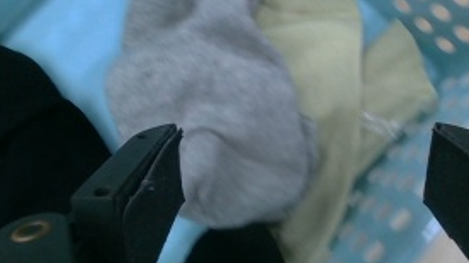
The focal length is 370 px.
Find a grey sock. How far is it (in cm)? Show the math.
Pixel: (199, 77)
Edge pixels: (116, 122), (284, 68)
Size in pixels = √((284 - 116)² + (122 - 68)²) = 176 px
Actual size ≈ 8.2 cm
Distance = focal length × actual size / size in pixels = 370 × 8.2 / 176 = 17.2 cm
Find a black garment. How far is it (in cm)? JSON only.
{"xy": [7, 151], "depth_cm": 16.5}
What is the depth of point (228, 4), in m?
0.170
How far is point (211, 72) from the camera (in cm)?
16.5
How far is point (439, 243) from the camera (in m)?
0.204
